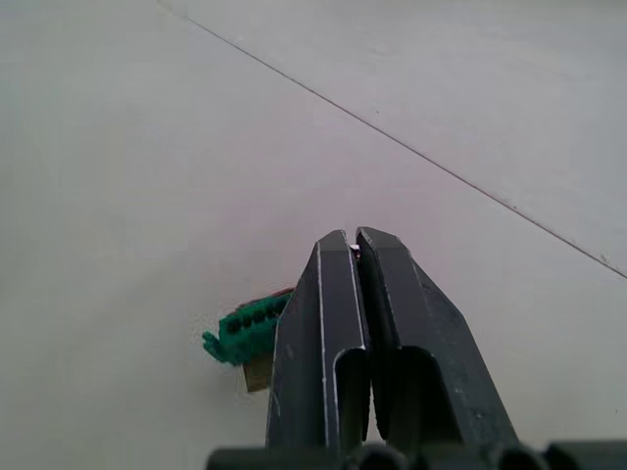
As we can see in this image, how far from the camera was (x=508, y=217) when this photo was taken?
0.166 metres

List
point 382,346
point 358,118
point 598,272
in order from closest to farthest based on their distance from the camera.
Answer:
point 382,346 < point 598,272 < point 358,118

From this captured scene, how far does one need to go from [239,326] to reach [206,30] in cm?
22.1

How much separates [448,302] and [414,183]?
118mm

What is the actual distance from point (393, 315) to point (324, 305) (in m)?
0.011

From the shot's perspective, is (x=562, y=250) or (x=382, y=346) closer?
(x=382, y=346)

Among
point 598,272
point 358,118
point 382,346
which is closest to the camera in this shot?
point 382,346

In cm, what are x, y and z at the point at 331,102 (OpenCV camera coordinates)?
(1.0, -7.3, 21.5)

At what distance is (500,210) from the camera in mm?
169

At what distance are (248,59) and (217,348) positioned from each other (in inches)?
7.35

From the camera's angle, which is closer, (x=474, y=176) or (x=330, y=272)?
(x=330, y=272)

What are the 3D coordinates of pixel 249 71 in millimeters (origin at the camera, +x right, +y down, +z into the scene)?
(-39, -96, 229)

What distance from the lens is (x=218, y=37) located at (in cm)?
25.4

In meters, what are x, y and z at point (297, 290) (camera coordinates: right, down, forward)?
(-0.003, 0.011, 0.072)

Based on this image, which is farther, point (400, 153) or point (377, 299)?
point (400, 153)

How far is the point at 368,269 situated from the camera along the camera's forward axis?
0.246 feet

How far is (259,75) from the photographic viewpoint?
227 millimetres

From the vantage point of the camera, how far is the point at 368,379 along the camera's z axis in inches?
2.49

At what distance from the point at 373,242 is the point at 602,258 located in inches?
5.13

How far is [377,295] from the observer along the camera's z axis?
68 mm

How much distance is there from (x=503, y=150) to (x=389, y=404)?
0.554 ft

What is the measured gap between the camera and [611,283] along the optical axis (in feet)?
0.488

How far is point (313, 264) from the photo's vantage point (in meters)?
0.074
